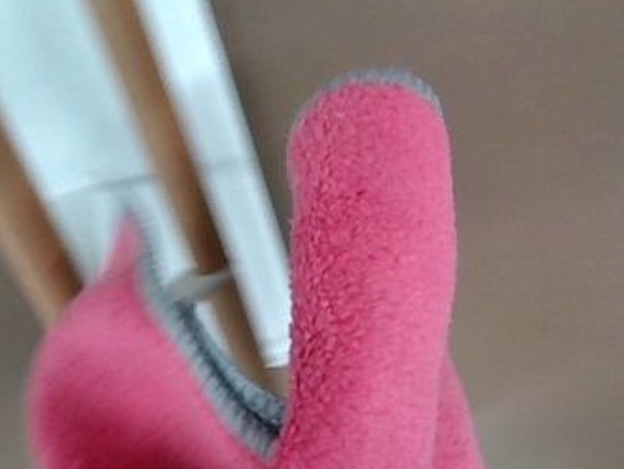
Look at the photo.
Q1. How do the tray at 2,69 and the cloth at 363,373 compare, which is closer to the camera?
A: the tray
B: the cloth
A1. B: the cloth

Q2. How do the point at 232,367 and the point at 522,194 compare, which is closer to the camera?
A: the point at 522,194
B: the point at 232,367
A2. B: the point at 232,367

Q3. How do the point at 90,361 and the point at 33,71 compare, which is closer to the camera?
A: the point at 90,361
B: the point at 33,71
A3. A: the point at 90,361

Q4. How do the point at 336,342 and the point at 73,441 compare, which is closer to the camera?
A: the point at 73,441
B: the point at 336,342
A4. B: the point at 336,342

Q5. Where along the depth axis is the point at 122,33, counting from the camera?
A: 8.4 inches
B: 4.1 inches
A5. A: 8.4 inches

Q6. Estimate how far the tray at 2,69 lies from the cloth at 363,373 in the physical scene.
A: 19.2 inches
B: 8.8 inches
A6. B: 8.8 inches

